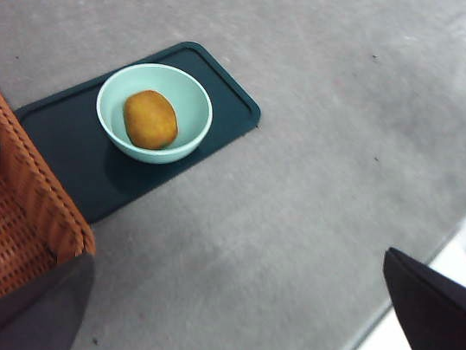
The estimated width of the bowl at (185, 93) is 12.4 centimeters.
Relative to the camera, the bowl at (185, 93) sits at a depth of 46.7 centimeters.
